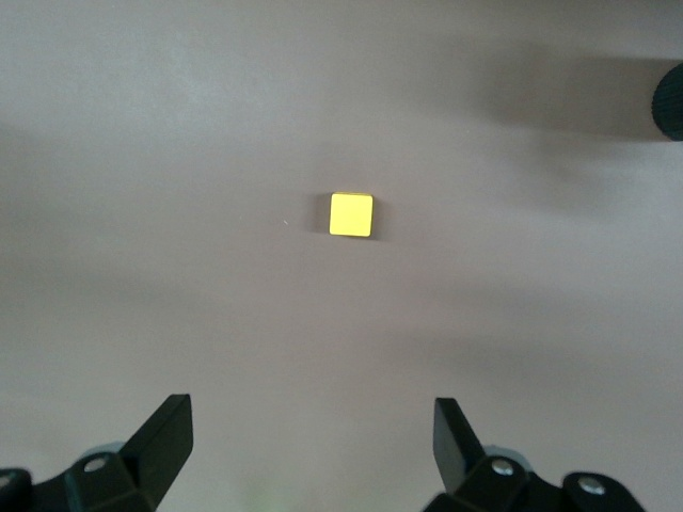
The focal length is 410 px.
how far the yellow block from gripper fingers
~359 mm
